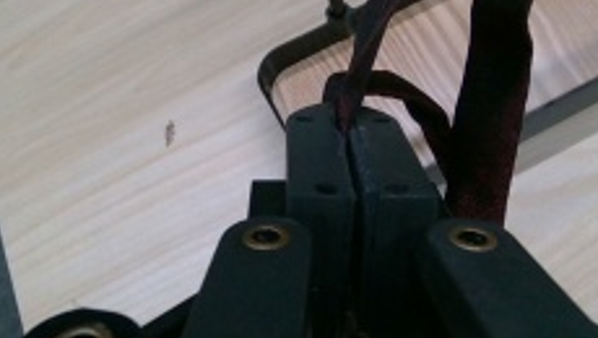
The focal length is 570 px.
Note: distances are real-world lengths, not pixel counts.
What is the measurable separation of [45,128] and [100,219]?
7.7cm

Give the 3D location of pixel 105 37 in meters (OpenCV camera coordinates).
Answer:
(-0.126, -0.086, 0.364)

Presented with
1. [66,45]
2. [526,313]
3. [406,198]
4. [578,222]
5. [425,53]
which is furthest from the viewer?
[66,45]

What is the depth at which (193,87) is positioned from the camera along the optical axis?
33.4 centimetres

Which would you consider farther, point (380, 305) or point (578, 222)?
point (578, 222)

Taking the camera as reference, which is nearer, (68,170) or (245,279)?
(245,279)

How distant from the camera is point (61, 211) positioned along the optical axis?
1.045 feet

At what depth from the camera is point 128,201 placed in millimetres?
312

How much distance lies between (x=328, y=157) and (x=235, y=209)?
0.668 ft

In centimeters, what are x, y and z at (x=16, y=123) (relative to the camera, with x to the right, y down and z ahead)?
(-17.7, -2.9, 35.1)

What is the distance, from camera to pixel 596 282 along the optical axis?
24.9cm

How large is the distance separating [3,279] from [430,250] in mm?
1131

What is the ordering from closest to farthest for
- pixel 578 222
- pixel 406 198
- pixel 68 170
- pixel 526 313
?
1. pixel 526 313
2. pixel 406 198
3. pixel 578 222
4. pixel 68 170

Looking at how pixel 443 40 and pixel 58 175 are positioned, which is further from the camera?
pixel 58 175

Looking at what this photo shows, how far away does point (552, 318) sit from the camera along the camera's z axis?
62 mm

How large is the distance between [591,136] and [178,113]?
0.221 meters

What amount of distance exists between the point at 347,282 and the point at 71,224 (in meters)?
0.262

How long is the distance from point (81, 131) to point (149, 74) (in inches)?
2.09

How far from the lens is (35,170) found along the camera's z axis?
33.4cm

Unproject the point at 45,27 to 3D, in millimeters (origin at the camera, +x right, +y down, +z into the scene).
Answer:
(-172, -96, 379)

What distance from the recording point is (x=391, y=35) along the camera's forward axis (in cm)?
30.8

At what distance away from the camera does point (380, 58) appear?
30.4 cm

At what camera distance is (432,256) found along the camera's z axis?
7.5 centimetres
